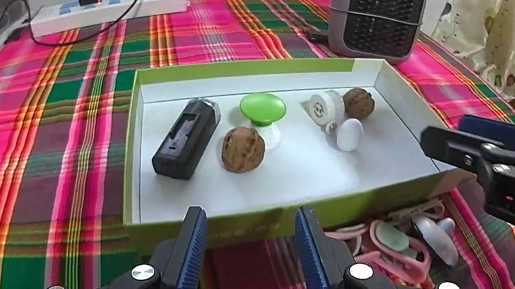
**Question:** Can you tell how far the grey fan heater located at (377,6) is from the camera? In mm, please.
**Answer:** 294 mm

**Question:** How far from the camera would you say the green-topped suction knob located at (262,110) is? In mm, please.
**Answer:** 209 mm

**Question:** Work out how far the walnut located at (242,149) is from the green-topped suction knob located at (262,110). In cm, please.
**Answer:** 3.5 cm

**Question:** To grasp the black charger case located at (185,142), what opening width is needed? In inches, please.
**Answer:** 1.1 in

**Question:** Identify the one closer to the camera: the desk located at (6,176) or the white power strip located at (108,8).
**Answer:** the desk

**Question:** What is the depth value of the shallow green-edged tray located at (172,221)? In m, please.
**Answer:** 0.135 m

